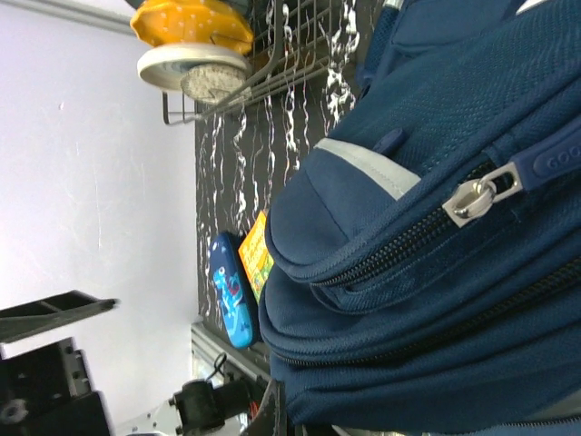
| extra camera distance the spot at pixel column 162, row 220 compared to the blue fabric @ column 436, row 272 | 78.2 cm. |
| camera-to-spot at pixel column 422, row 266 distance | 10.3 cm. |
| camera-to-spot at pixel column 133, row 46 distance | 75.1 cm. |
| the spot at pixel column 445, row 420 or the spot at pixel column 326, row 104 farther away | The spot at pixel column 326, row 104. |
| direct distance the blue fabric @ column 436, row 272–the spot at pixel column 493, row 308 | 1.7 cm. |
